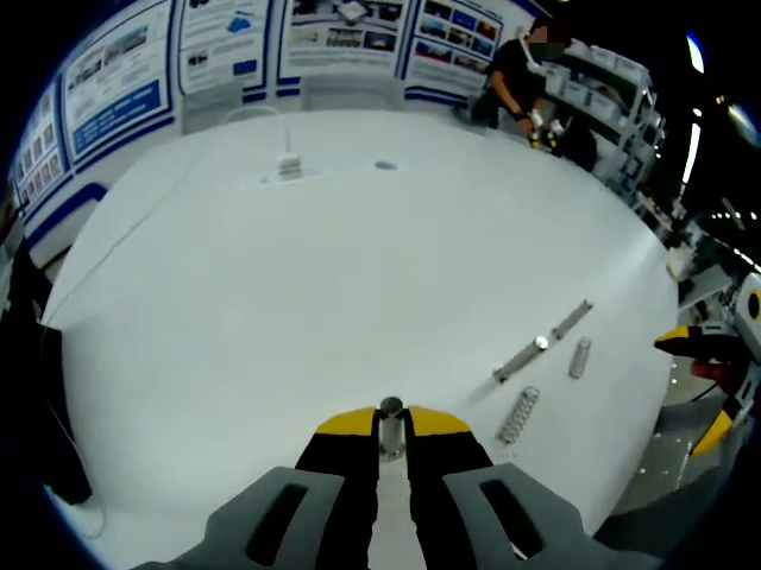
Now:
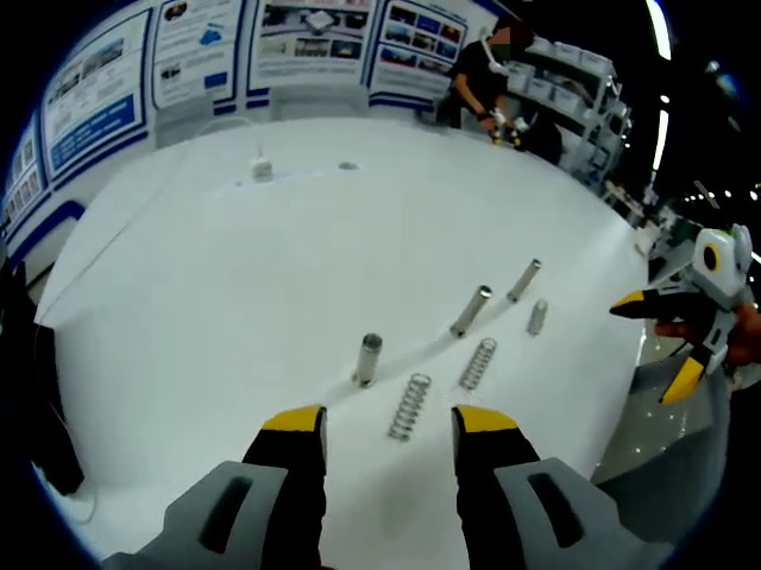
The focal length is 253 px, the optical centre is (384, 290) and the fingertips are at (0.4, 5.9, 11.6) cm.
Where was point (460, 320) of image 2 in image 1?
[506, 367]
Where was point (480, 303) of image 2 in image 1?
[533, 354]
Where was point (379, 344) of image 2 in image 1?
[401, 411]
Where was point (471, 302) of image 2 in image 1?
[522, 351]
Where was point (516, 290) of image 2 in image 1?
[562, 328]
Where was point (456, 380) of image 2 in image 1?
[494, 432]
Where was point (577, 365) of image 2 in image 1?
[611, 409]
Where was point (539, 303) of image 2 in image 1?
[582, 341]
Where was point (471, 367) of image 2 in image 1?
[511, 418]
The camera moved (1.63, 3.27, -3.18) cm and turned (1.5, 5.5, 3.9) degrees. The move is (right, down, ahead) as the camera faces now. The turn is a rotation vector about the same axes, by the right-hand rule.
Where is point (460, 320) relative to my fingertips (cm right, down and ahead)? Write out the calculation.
Match in image 1: (506, 367)
Lens distortion: too large to triangulate
Estimated depth ≈ 21.5 cm
Right of the camera ≈ 6.7 cm
Down from the camera ≈ 2.6 cm
From the fingertips = (right, down, depth) − fingertips = (6.7, 2.6, 21.5) − (0.4, 5.9, 11.6) = (6.3, -3.3, 9.9) cm
Is that point where the fingertips would close? no
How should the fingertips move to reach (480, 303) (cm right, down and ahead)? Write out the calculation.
Match in image 1: (533, 354)
Lens distortion: too large to triangulate
Estimated depth ≈ 19.1 cm
Right of the camera ≈ 7.7 cm
Down from the camera ≈ 1.0 cm
From the fingertips = (right, down, depth) − fingertips = (7.7, 1.0, 19.1) − (0.4, 5.9, 11.6) = (7.3, -4.9, 7.5) cm
Is that point where the fingertips would close? no
